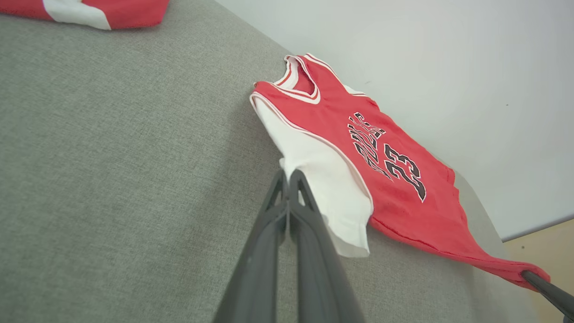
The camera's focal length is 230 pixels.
Question: What depth would a depth sensor at the camera report for the surface at <86, 151>? No need to be exact.
Answer: 5 in

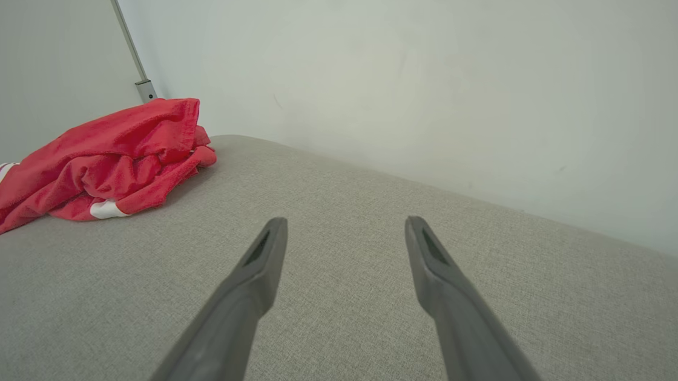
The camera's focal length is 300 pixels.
Question: What depth would a depth sensor at the camera report for the surface at <150, 277>? No need to be exact.
Answer: 11 in

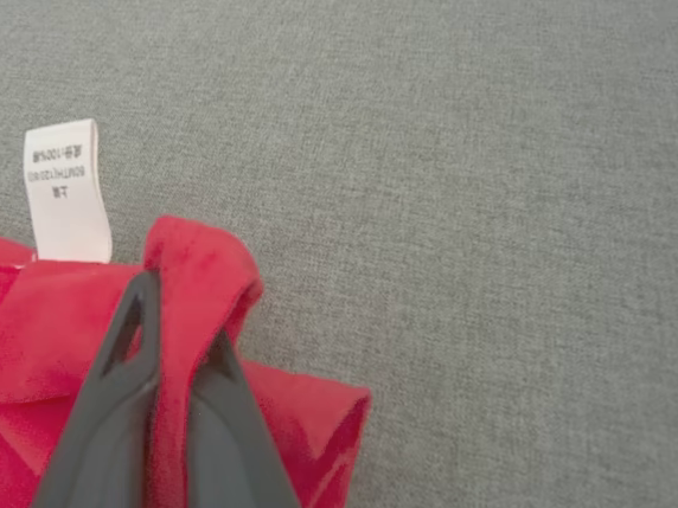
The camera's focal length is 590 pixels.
Question: What depth would a depth sensor at the camera report for the surface at <638, 212>? No need to be exact.
Answer: 8 in

